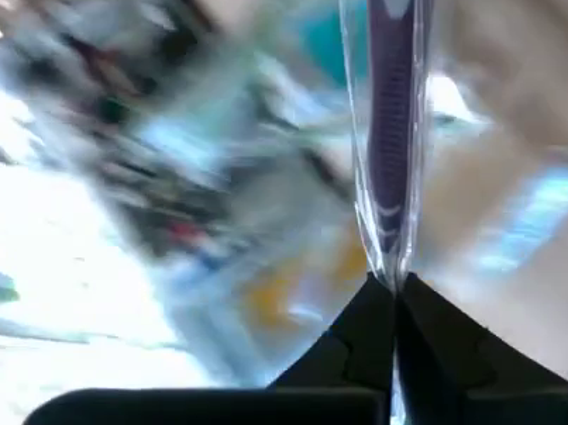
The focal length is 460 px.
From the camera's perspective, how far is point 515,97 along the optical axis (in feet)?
0.839

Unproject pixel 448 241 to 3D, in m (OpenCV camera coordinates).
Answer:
(0.162, 0.028, 0.431)

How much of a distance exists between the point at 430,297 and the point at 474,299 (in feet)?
1.360

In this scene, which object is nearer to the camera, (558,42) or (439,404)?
(439,404)

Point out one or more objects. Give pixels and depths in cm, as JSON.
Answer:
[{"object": "wrapped brush", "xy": [386, 134], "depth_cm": 10.2}]

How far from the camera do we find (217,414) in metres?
0.036

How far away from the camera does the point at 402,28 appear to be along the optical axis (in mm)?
101

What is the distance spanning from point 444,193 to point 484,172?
0.068 meters

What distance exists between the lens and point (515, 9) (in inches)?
8.74

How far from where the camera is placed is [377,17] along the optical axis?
10.4 centimetres

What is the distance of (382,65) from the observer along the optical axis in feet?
0.333

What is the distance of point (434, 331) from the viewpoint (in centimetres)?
7.2

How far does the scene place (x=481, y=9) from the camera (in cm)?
24.1

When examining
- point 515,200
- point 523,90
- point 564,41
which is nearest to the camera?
point 564,41

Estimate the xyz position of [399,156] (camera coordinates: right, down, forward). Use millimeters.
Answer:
(26, -13, 102)

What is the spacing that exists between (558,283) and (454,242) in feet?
0.383

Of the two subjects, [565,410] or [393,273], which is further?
[393,273]

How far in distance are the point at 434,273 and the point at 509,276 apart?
0.140 m
